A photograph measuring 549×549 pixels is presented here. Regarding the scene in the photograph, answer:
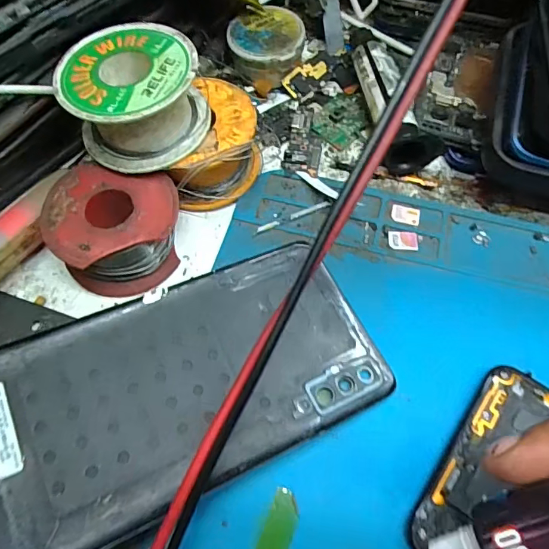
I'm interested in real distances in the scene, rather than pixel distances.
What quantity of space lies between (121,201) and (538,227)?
0.594 feet

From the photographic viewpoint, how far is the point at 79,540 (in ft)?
0.444

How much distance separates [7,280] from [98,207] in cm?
5.1

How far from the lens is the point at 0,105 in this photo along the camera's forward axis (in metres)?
0.185

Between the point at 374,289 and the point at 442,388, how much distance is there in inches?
1.84

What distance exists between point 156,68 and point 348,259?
4.19 inches

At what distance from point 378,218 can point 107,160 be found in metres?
0.118

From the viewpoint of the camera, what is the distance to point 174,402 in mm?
159

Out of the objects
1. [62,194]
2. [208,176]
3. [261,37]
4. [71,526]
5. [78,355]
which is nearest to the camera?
[71,526]

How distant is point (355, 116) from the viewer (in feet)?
0.777

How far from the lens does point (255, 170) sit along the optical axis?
21.6 cm

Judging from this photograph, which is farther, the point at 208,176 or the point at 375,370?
the point at 208,176

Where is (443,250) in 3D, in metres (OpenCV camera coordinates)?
(0.074, -0.011, 0.203)

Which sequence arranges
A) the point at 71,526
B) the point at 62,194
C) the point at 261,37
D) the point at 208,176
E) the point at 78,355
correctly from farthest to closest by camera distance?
the point at 261,37 → the point at 208,176 → the point at 62,194 → the point at 78,355 → the point at 71,526

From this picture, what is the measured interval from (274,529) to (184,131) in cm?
15.1

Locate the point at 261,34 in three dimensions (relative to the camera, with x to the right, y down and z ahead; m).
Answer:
(-0.006, -0.121, 0.233)

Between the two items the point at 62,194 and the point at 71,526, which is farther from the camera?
the point at 62,194

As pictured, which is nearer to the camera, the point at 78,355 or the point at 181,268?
the point at 78,355

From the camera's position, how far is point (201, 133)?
0.192m

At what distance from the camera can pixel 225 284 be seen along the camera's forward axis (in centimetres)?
18.3

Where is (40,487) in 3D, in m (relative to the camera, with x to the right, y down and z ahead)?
(-0.071, 0.065, 0.141)

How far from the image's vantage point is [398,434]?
0.167m

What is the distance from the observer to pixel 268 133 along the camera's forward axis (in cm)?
22.7
